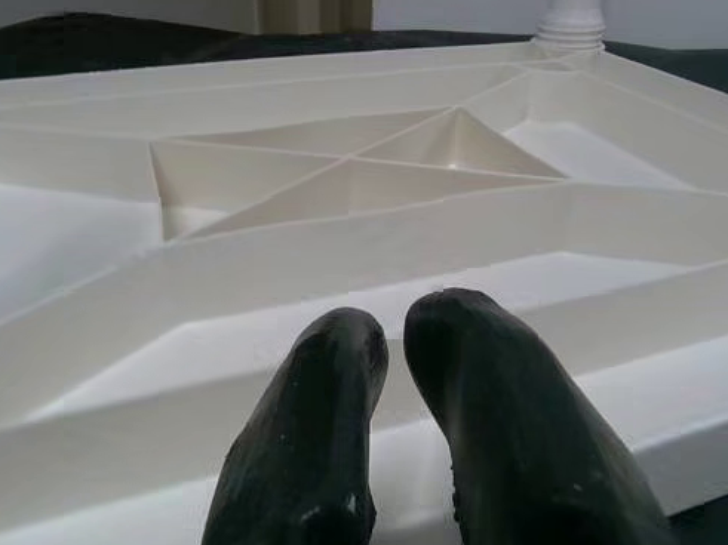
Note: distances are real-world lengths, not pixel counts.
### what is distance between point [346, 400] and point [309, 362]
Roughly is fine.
Approximately 8mm.

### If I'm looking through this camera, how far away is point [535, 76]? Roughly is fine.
Maybe 350mm.

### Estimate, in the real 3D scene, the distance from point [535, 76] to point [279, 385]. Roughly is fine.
They're about 324mm apart.

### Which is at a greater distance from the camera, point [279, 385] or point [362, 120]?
It's point [362, 120].

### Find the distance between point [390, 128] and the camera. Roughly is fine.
Point [390, 128] sits about 283mm away.

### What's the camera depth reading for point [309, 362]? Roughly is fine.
75mm, roughly.

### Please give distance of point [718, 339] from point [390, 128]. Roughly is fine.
Looks like 169mm.

